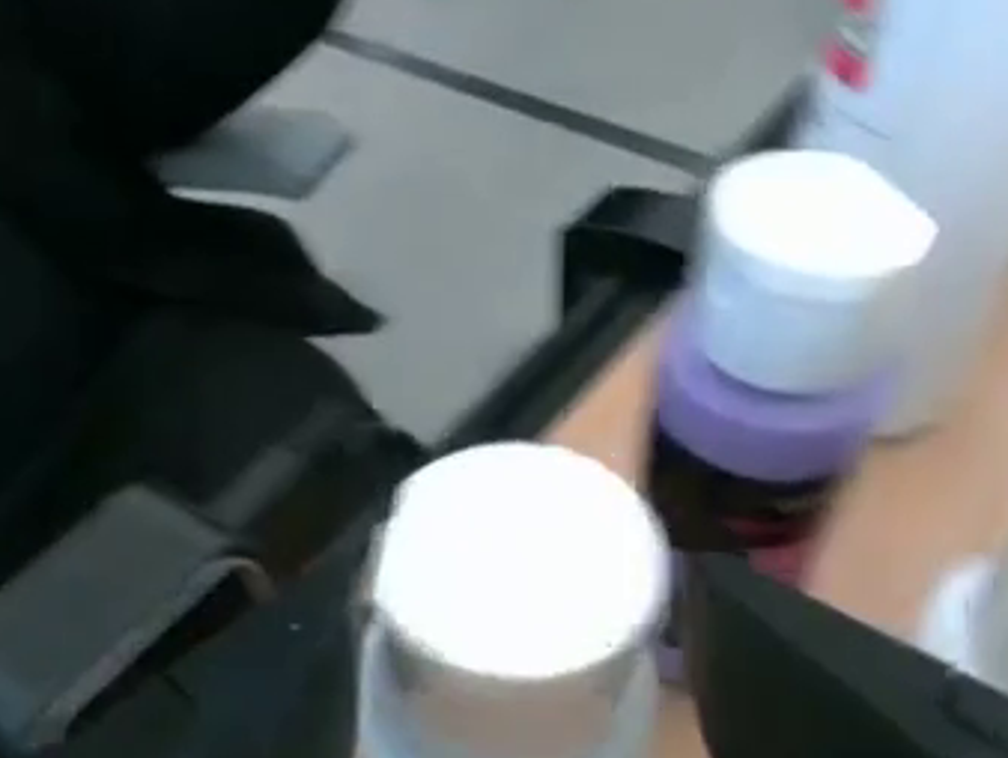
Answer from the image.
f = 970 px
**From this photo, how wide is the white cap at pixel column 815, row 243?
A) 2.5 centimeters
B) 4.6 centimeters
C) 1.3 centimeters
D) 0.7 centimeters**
A

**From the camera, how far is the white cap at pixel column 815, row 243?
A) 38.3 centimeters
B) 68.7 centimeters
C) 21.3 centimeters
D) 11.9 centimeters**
D

